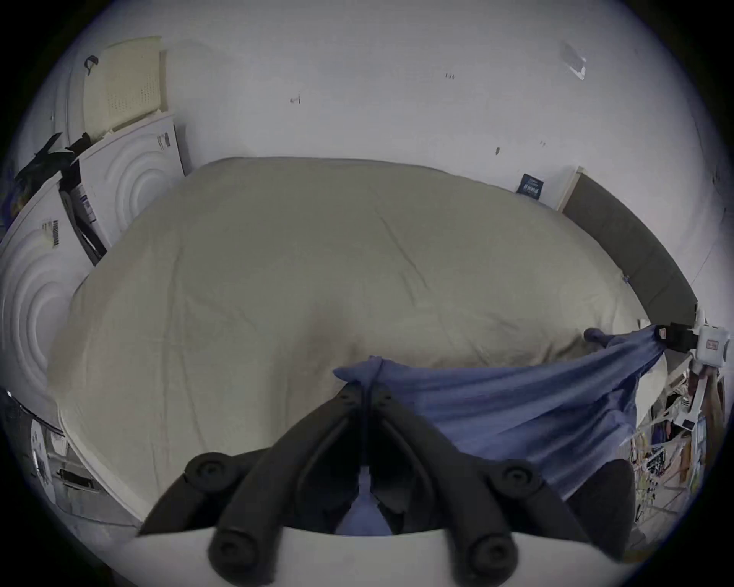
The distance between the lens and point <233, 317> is 27.2 centimeters.
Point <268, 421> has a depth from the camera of 19.6 centimeters.
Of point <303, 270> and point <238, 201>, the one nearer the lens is point <303, 270>.
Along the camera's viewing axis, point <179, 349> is 22.6 centimeters out.
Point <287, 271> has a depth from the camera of 33.4 centimeters.
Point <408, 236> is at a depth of 43.2 centimeters.
